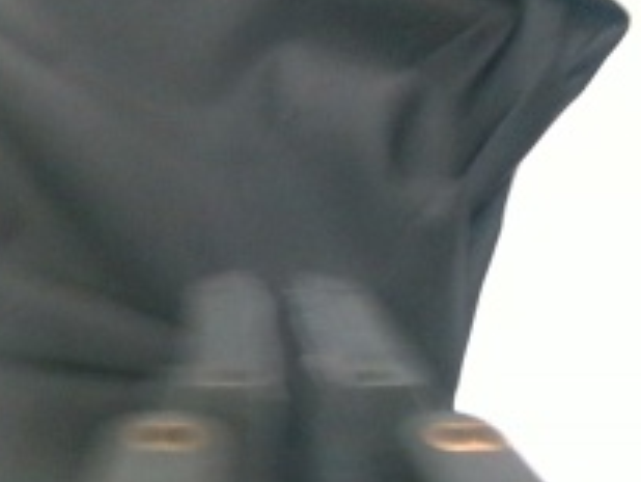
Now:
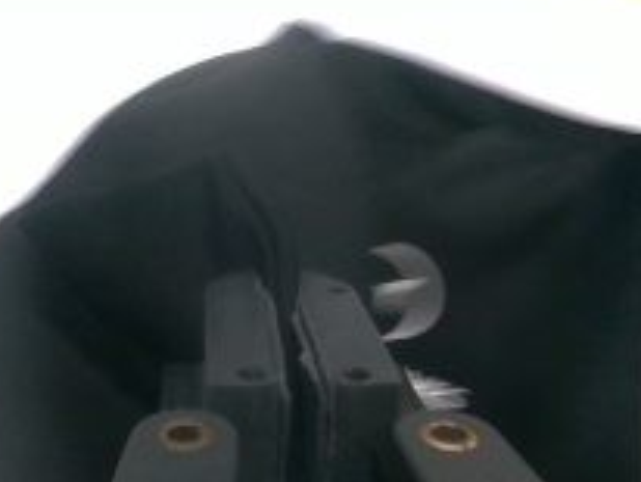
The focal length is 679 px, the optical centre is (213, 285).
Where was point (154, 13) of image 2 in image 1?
out of view
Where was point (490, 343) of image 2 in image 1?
out of view
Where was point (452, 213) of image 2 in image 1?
out of view
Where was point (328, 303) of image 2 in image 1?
on the gripper
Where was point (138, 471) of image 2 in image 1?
on the gripper
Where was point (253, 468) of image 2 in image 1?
on the gripper
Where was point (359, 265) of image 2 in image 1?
out of view
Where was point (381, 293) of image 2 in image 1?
out of view
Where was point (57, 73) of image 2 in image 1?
out of view
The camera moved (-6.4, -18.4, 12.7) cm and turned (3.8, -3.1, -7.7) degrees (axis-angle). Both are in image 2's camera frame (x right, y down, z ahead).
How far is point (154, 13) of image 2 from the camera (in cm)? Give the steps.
Same point in image 1: out of view, so can't triangulate
Depth ≈ 23.2 cm
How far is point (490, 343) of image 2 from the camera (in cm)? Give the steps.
Same point in image 1: out of view, so can't triangulate
Depth ≈ 14.9 cm
